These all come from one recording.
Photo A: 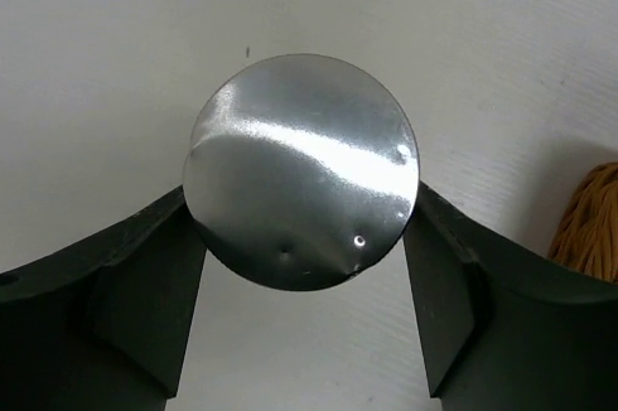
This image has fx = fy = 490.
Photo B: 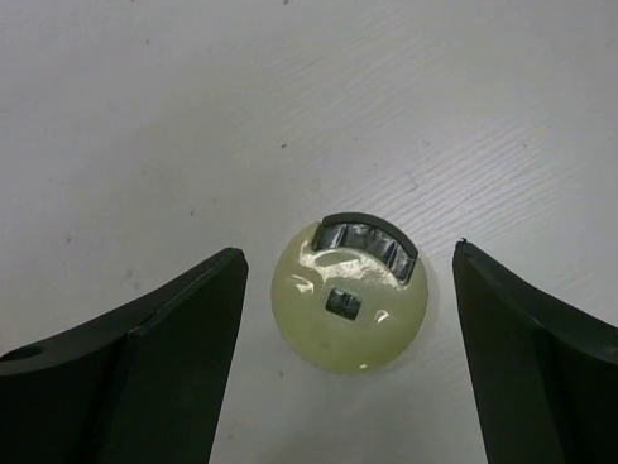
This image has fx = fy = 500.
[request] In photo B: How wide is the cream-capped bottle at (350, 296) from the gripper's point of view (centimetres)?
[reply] 5cm.
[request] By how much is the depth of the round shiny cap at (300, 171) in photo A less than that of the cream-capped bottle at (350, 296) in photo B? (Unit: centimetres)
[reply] 3cm.
